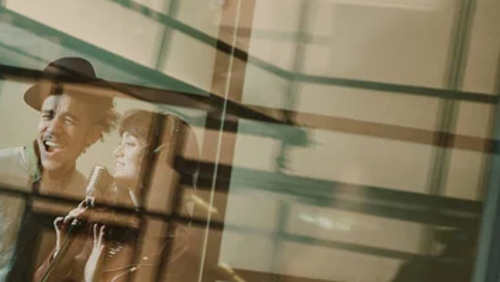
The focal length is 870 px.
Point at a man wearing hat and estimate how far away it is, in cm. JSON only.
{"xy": [0, 274], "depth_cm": 221.5}
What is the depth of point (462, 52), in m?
2.064
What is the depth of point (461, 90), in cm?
207.4
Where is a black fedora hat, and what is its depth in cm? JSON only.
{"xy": [59, 78], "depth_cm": 219.6}
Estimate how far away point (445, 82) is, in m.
2.112
